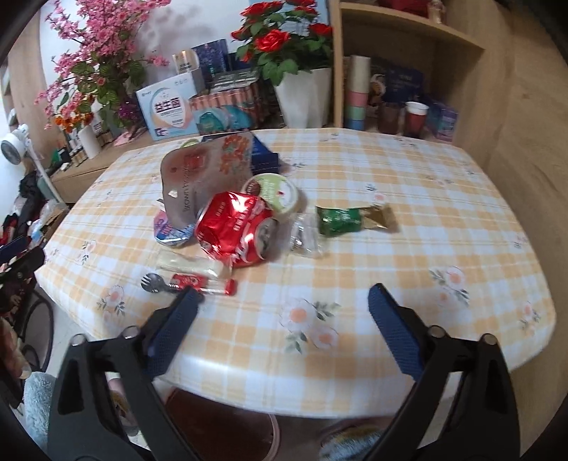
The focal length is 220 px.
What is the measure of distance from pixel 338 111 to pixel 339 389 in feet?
1.894

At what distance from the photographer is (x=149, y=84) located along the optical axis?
0.795 metres

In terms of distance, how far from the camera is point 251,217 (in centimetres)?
25.9

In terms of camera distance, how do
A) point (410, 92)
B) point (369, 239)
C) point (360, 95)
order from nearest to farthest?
point (369, 239), point (360, 95), point (410, 92)

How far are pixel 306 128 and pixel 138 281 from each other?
52.3 cm

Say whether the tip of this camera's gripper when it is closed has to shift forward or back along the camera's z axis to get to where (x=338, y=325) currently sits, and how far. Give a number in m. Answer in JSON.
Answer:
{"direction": "forward", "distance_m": 0.080}

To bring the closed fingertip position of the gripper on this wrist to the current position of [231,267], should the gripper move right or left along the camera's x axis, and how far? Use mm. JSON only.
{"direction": "left", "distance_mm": 63}

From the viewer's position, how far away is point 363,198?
13.35 inches

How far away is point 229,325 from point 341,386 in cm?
13.5

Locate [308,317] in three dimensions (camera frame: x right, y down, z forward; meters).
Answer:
(0.025, 0.096, 0.218)

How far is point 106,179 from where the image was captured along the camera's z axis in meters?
0.513

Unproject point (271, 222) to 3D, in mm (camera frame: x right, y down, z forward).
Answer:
(-15, -6, 257)

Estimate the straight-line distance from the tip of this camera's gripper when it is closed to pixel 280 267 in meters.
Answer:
0.136

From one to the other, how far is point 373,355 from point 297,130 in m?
0.530

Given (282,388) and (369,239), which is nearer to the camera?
(282,388)

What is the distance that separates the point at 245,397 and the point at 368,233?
256 mm

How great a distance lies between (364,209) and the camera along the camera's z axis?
0.294 metres

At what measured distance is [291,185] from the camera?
321mm

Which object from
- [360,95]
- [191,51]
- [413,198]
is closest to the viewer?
[413,198]

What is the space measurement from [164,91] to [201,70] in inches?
5.84

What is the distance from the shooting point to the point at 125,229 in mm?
338

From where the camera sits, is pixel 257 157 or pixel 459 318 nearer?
pixel 459 318

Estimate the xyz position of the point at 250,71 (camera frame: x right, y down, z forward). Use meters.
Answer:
(-0.117, -0.531, 0.601)

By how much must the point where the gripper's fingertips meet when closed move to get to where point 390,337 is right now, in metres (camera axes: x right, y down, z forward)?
(0.047, 0.013, -0.047)

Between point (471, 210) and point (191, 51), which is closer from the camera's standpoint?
point (471, 210)

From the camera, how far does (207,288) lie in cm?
24.3

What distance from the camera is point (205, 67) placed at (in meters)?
0.603
